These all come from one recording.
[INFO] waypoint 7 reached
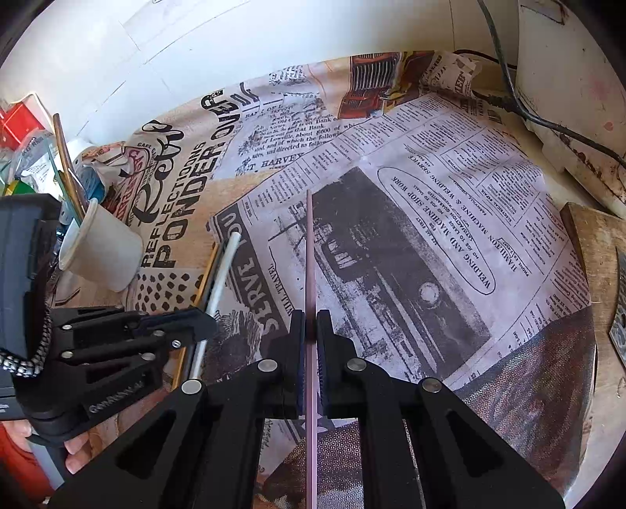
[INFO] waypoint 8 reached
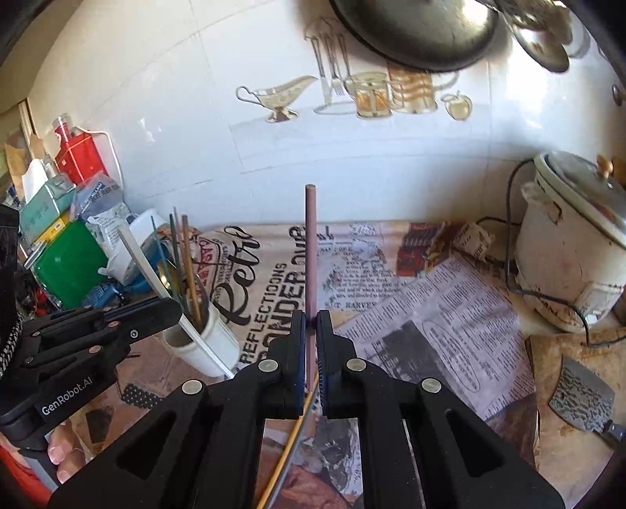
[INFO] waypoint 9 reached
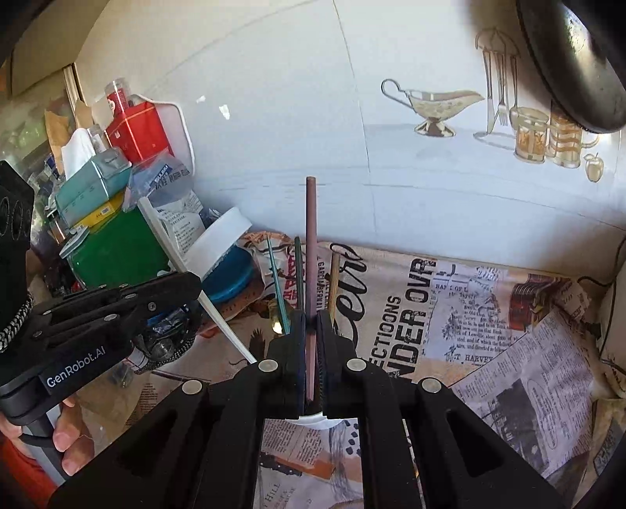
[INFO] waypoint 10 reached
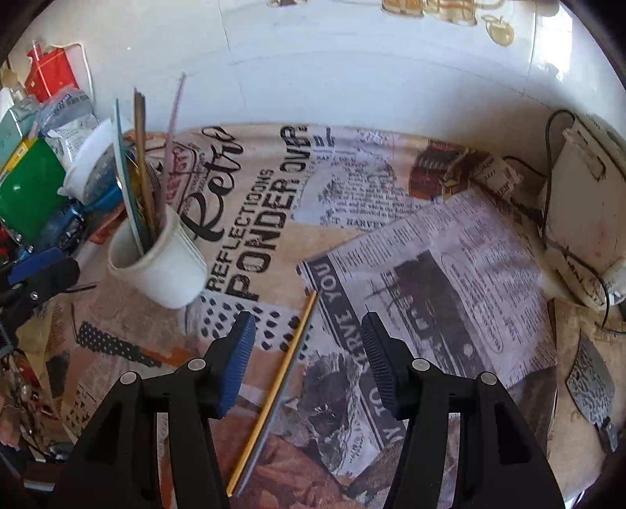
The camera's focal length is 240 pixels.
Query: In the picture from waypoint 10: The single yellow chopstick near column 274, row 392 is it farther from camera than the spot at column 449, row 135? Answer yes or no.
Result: No
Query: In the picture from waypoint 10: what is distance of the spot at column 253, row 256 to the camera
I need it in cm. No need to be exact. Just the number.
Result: 28
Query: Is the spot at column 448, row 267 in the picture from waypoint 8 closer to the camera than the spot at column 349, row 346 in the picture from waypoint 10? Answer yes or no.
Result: No
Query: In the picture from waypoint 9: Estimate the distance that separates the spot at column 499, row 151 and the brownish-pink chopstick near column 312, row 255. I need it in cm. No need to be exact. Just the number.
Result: 30
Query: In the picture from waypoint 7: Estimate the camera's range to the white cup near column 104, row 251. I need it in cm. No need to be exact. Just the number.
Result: 19
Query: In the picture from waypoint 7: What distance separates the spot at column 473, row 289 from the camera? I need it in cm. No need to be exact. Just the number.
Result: 13
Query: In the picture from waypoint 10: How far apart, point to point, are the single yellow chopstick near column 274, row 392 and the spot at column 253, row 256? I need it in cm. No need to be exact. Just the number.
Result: 15
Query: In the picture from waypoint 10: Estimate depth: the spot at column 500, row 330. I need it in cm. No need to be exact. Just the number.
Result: 19
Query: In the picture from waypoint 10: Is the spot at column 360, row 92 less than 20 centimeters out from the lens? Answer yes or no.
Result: No
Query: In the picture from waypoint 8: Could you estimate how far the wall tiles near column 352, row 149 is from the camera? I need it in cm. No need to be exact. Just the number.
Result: 36
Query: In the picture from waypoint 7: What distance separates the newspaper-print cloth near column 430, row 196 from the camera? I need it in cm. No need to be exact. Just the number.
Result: 17
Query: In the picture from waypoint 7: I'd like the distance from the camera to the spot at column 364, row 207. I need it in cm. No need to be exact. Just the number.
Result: 18
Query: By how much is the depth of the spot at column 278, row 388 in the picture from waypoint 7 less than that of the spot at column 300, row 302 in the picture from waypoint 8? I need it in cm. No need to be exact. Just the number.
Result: 32
